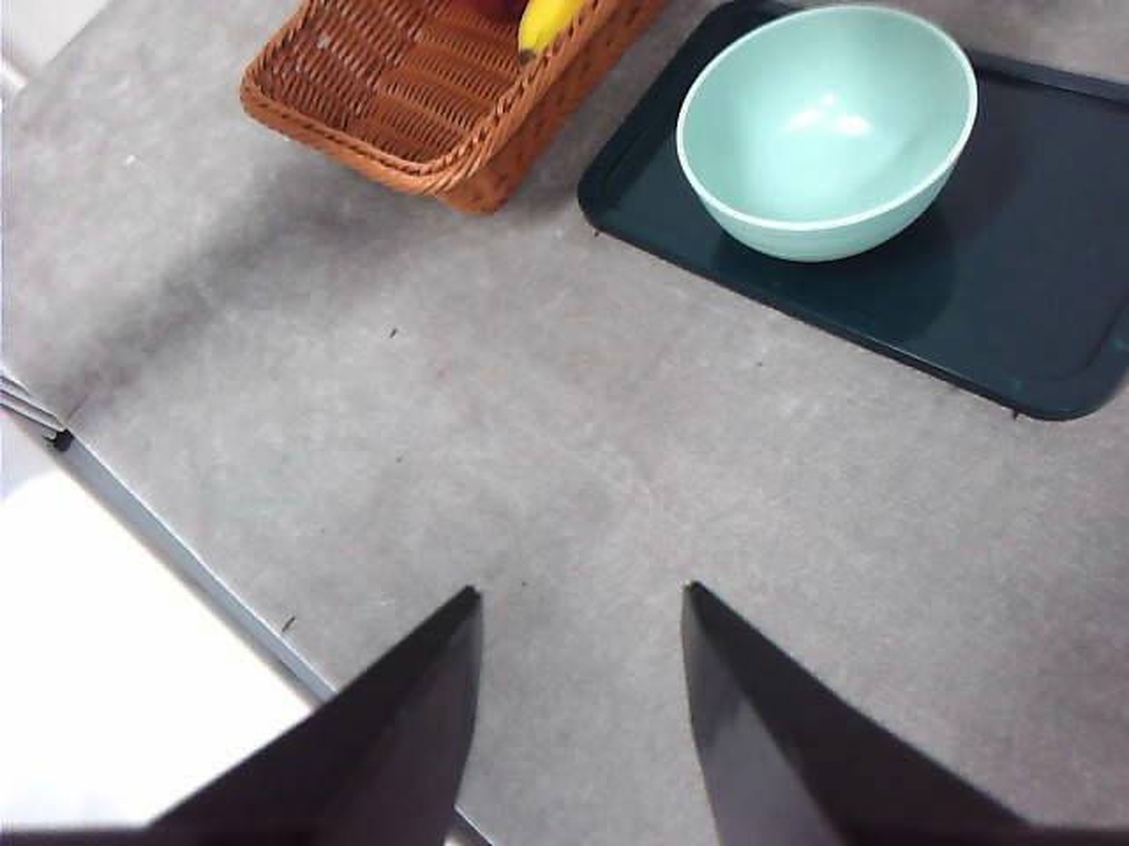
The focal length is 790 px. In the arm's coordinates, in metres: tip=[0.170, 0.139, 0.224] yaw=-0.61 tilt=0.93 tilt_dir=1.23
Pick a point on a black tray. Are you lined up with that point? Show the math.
Black tray: at (1001, 295)
Spot straight below the gripper: (764, 762)
Gap right in the picture ~ 0.118 m
Gap up in the picture ~ 0.177 m
Picture right, in the arm's axes = (cos(yaw), sin(yaw)) = (cos(-0.61), sin(-0.61)) = (0.820, -0.573)
Picture up, in the arm's axes = (-sin(yaw), cos(yaw)) = (0.573, 0.820)
Move = gap right * picture right + gap up * picture up = 0.118 * (0.820, -0.573) + 0.177 * (0.573, 0.820) = (0.198, 0.078) m
New position = tip + move = (0.170, 0.139) + (0.198, 0.078) = (0.368, 0.217) m
Length of the move = sqrt(0.198**2 + 0.078**2) = 0.213 m
Lined up (within 0.02 m)? 0.213 >= 0.02, so no
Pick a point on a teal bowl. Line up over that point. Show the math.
Teal bowl: at (824, 127)
Spot straight below the gripper: (764, 762)
Gap right in the picture ~ 0.062 m
Gap up in the picture ~ 0.280 m
Picture right, in the arm's axes = (cos(yaw), sin(yaw)) = (cos(-0.61), sin(-0.61)) = (0.820, -0.573)
Picture up, in the arm's axes = (-sin(yaw), cos(yaw)) = (0.573, 0.820)
Move = gap right * picture right + gap up * picture up = 0.062 * (0.820, -0.573) + 0.280 * (0.573, 0.820) = (0.211, 0.194) m
New position = tip + move = (0.170, 0.139) + (0.211, 0.194) = (0.381, 0.333) m
Length of the move = sqrt(0.211**2 + 0.194**2) = 0.287 m
Lined up already (within 0.02 m)? 0.287 >= 0.02, so no
